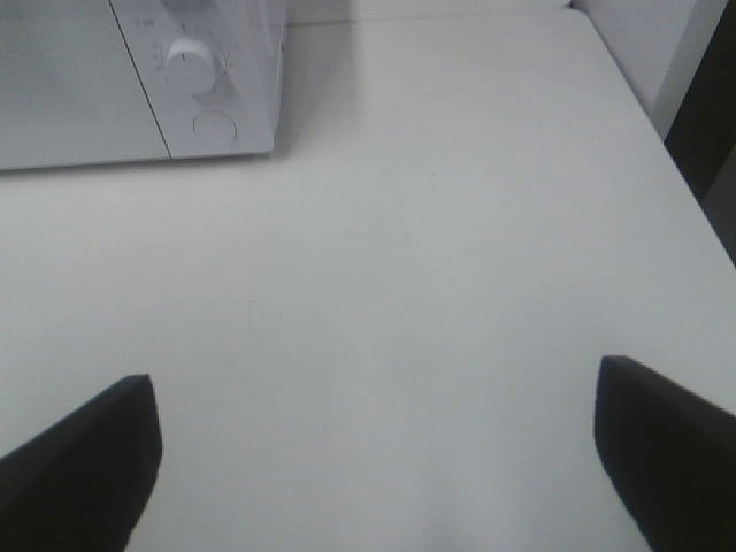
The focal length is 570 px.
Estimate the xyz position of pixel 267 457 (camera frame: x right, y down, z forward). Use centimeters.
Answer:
(-6.3, 12.6, 36.0)

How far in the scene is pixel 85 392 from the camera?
1.293 ft

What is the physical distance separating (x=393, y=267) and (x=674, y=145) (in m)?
0.359

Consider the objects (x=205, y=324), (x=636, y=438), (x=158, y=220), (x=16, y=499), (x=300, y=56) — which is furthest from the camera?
(x=300, y=56)

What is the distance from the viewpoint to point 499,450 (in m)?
0.357

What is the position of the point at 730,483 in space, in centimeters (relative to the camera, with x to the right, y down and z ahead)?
(5.1, 3.2, 8.1)

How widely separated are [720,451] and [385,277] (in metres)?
0.364

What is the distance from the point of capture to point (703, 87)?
21.67 inches

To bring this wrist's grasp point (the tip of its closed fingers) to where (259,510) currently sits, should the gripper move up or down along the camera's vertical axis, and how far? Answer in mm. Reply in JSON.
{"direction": "down", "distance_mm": 119}

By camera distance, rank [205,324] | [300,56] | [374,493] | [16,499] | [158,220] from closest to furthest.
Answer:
[16,499] → [374,493] → [205,324] → [158,220] → [300,56]

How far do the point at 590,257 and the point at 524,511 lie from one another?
0.669 feet

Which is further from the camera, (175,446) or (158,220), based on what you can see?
(158,220)

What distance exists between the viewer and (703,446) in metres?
0.086

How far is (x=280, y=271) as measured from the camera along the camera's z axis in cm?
45.3

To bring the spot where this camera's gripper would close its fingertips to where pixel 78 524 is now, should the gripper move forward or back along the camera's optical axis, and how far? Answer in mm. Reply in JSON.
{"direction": "back", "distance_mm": 31}

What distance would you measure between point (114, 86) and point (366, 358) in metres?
0.293

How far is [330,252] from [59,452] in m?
0.379

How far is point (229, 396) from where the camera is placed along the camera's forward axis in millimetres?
387

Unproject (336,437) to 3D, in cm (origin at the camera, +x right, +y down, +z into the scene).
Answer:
(-2.0, 11.6, 36.6)

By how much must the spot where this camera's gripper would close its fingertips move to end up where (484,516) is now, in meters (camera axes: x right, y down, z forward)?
(0.067, 0.119, 0.212)

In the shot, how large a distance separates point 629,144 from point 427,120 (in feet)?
0.614

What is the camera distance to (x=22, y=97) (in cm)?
46.3

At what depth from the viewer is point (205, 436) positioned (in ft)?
1.217

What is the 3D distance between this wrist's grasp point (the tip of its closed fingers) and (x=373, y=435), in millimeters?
259

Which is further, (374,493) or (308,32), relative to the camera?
(308,32)

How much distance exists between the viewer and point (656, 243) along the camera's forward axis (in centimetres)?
45.6

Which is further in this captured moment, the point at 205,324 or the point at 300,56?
the point at 300,56
